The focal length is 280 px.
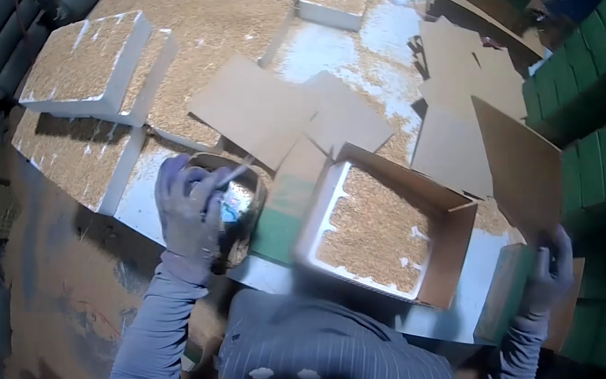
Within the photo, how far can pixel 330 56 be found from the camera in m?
0.704

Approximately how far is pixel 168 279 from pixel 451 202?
513 mm

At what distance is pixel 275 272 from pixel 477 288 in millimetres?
502

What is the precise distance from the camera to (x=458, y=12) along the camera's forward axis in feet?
2.186

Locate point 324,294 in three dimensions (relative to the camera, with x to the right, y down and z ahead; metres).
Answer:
(0.042, 0.208, 0.530)

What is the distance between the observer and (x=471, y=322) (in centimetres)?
57.0

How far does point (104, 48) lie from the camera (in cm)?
44.5

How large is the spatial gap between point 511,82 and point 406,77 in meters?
0.386

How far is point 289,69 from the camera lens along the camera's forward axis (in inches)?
27.06

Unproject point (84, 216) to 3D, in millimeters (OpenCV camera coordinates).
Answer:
(-1289, 184, 1285)

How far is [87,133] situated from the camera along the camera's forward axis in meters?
0.557

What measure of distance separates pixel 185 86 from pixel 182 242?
43.6 centimetres

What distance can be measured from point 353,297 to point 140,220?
1.690 ft

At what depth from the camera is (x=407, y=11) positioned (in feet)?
2.514

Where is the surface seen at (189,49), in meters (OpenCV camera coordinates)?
(-0.295, -0.354, 0.612)

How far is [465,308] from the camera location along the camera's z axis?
1.888 ft

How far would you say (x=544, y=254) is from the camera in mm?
248

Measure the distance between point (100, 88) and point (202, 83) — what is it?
24.2cm
